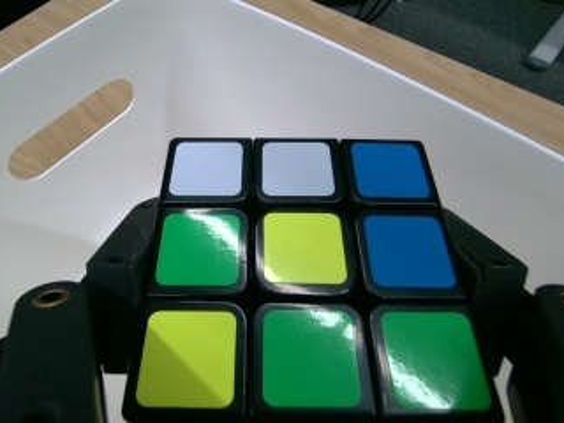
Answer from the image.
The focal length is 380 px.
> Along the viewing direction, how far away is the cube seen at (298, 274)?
7.0 cm
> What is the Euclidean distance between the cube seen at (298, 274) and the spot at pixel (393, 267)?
1.8 cm
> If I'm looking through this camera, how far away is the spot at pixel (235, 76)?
22.8 cm
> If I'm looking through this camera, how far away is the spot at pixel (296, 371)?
5.9 cm
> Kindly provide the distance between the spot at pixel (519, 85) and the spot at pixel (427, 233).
144.2 cm
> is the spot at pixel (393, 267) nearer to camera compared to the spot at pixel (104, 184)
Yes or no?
yes
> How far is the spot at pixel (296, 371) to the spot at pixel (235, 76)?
20.1 cm
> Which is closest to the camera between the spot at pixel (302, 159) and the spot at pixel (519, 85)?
the spot at pixel (302, 159)
